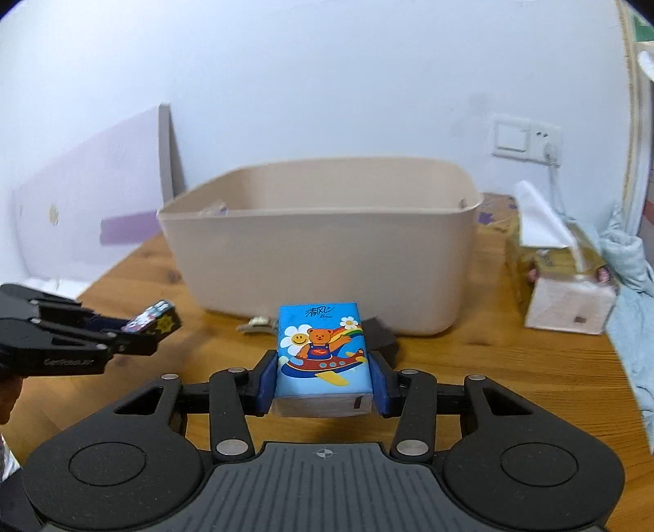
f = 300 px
The z-distance from the camera to the bin at (319, 254) is 22 cm.
The camera sees the tissue box at (568, 282) at a depth of 20 cm.
Depth-wise, of the surface at (265, 422) and the surface at (311, 108), the nearer is the surface at (265, 422).
The distance from the camera to the surface at (101, 138) is 69 cm.
Going straight from the surface at (265, 422) to the tissue box at (568, 282) covers 27 cm.
By my estimate, the surface at (548, 316) is 23 cm from the camera.
Of the surface at (368, 342) and the surface at (544, 183), the camera is closer to the surface at (368, 342).
The surface at (248, 36) sits 51 cm from the camera.
